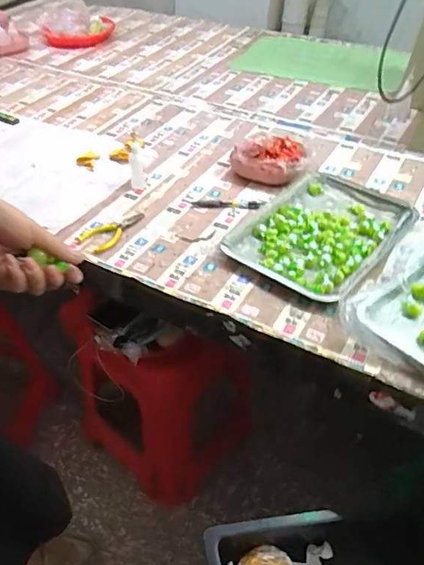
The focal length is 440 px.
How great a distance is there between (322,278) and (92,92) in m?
0.957

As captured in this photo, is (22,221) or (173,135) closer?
(22,221)

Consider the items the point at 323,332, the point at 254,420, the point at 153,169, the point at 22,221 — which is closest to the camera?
the point at 22,221

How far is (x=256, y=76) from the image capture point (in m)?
1.423

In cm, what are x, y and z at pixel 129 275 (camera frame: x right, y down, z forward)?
(-13.3, -0.7, 69.6)

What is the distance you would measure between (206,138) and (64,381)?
0.873 meters

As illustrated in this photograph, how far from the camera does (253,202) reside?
0.858m

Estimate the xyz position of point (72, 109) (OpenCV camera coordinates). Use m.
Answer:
(-0.368, -0.438, 1.200)

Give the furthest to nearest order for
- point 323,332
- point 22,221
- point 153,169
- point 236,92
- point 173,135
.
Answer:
point 236,92 → point 173,135 → point 153,169 → point 323,332 → point 22,221

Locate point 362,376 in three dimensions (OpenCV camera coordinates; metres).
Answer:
(0.191, 0.124, 0.566)

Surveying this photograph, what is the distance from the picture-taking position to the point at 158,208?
2.799 ft

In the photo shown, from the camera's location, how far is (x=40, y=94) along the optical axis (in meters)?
1.314

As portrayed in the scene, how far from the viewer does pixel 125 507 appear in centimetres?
111.3

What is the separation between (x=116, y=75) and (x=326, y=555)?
140.6cm

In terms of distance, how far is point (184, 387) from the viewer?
0.961m

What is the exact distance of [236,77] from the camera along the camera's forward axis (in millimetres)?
1391

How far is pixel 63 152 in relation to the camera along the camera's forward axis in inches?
40.40

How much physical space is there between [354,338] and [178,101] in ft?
2.933

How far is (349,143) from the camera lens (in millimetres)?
1055

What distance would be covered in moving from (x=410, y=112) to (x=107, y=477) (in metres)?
1.230

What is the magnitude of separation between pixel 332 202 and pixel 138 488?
0.895m

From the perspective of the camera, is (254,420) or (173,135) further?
(254,420)

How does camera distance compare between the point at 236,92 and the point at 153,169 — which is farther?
the point at 236,92
